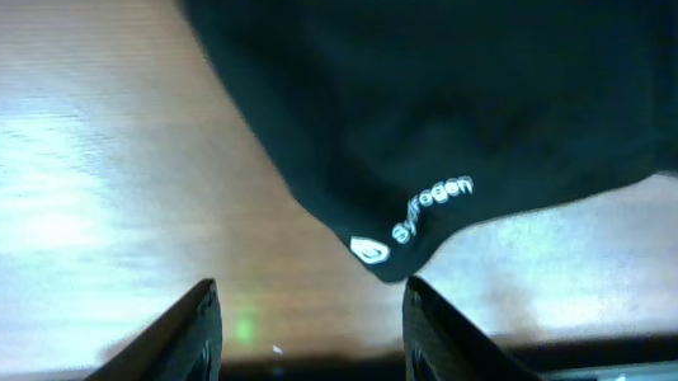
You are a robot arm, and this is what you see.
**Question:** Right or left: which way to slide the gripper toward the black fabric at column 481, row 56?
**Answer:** right

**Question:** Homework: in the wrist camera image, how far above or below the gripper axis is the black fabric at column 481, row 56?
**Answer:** up 1.1 inches

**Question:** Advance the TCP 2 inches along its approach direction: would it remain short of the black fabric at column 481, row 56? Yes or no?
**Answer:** yes

